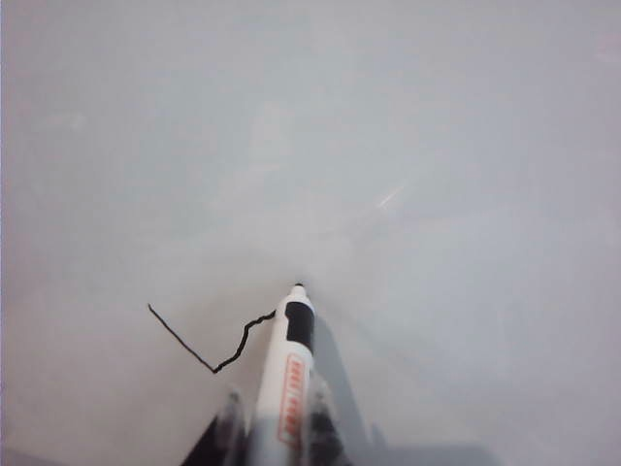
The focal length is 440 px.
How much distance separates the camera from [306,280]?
0.188 metres

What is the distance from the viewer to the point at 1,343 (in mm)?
272

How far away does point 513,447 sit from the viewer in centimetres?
17.4

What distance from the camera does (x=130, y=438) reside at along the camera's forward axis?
0.263 meters

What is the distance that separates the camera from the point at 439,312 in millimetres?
169

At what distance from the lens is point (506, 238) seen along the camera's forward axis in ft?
0.503

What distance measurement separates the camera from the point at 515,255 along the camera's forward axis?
0.506ft

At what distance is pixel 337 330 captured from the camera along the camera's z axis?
18.7 cm
